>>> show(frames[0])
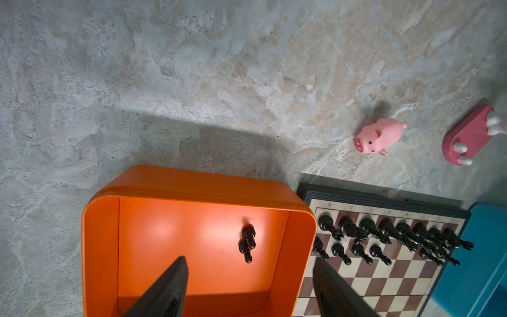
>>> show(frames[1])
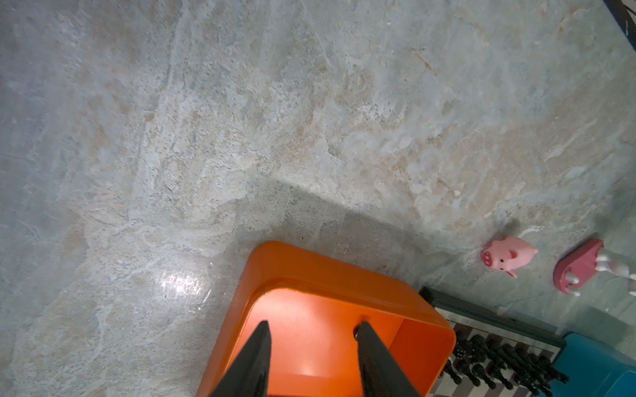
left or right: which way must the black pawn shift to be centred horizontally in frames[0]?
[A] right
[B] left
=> [B]
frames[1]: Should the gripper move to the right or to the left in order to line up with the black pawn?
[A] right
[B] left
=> [A]
